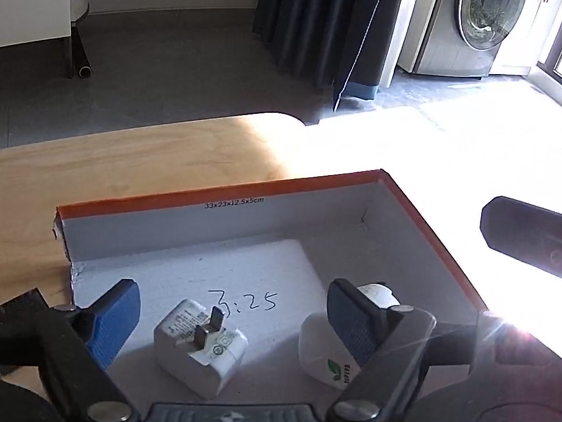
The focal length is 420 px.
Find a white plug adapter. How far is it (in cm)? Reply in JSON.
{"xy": [194, 346], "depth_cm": 17.5}
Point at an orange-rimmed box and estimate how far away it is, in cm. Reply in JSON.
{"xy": [259, 252], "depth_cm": 27.0}
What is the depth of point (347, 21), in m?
1.108
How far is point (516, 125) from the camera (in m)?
1.465
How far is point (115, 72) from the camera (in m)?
1.188
